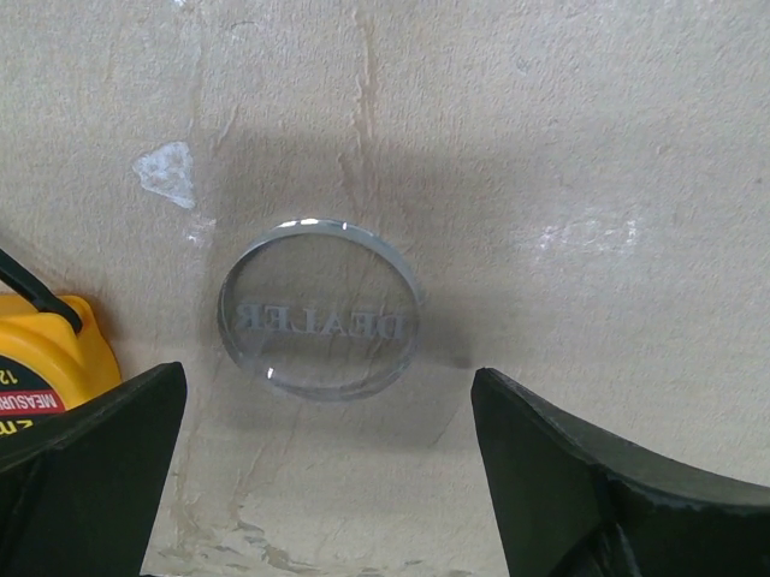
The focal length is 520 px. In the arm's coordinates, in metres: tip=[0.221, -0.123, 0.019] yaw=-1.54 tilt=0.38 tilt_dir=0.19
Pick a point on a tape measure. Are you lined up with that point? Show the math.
Tape measure: pixel (0, 357)
Going straight down, the gripper lands at: (331, 352)
Offset right in the image ≈ -0.090 m
Offset up in the image ≈ 0.007 m
Image right, in the arm's axes = (cos(yaw), sin(yaw)) = (cos(-1.54), sin(-1.54)) = (0.031, -1.000)
Image up, in the arm's axes = (-sin(yaw), cos(yaw)) = (1.000, 0.031)
Move = offset right * image right + offset up * image up = -0.090 * (0.031, -1.000) + 0.007 * (1.000, 0.031) = (0.004, 0.090) m
Goal = tip + move = (0.221, -0.123) + (0.004, 0.090) = (0.225, -0.033) m
Length of the move = sqrt(0.004^2 + 0.090^2) = 0.090 m
Lined up (within 0.02 m)? 0.090 >= 0.02, so no
